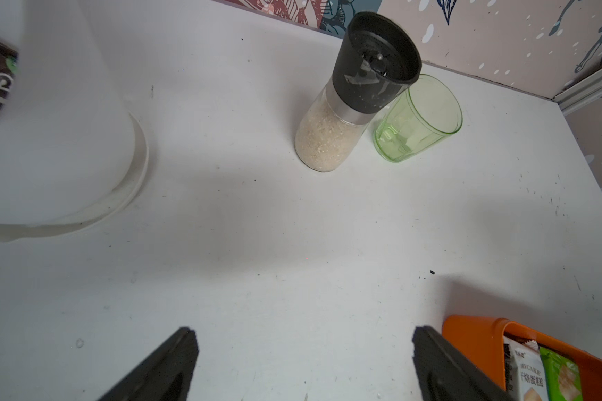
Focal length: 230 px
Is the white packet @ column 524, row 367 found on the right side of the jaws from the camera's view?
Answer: Yes
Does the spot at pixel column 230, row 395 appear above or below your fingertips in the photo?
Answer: Below
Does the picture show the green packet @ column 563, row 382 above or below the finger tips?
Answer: Below
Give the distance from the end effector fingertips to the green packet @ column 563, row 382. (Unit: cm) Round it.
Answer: 31 cm
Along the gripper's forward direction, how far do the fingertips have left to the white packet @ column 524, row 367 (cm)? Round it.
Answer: 7 cm
